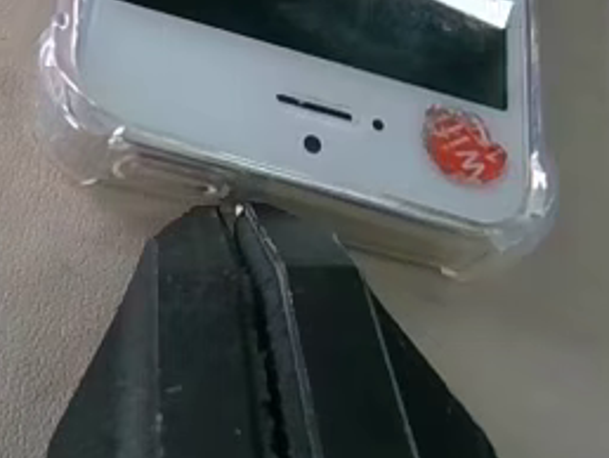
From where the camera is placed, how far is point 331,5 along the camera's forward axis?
112 millimetres

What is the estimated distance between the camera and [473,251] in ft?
0.361

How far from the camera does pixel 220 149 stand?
0.100 m

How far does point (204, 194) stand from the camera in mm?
101

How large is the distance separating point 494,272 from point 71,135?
0.051 metres

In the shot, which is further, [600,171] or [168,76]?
[600,171]

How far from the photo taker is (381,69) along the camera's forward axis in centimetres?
11.2

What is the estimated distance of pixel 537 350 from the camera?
0.362ft

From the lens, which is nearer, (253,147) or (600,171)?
(253,147)

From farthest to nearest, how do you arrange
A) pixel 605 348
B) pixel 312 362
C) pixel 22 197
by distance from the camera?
pixel 605 348 > pixel 22 197 > pixel 312 362

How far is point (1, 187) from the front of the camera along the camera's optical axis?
93 millimetres

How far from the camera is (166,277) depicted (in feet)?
0.282

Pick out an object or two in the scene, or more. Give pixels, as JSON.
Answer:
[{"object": "clear plastic phone case", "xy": [67, 97]}]

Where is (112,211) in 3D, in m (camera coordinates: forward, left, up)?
(0.096, 0.020, 0.002)

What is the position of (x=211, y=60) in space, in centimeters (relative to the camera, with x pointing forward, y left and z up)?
(10.3, 1.0, 1.9)

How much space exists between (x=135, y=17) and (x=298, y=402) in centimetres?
5.3

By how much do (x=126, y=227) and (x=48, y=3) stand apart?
0.096 feet

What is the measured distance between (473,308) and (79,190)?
46 millimetres
